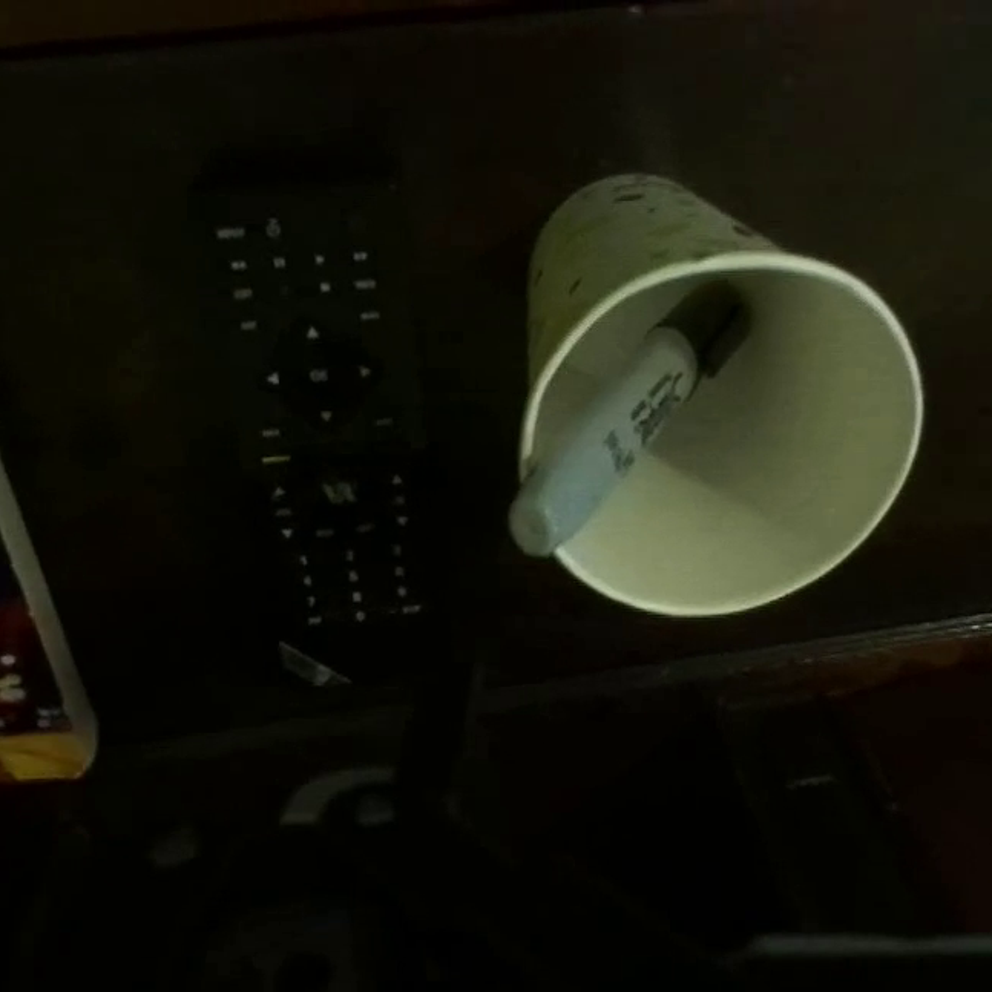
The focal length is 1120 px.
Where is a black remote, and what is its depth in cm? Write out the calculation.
Location: (304, 239)
Endpoints: (240, 438), (420, 419)
Size in pixels = sqrt((420 - 240)^2 + (438 - 419)^2) = 181 px
True size ≈ 5.1 cm
Distance from the camera = focal length * true size / size in pixels = 1120 * 5.1 / 181 = 31.6 cm
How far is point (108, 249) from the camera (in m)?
0.311
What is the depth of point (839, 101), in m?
0.317
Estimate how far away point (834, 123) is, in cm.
32.0
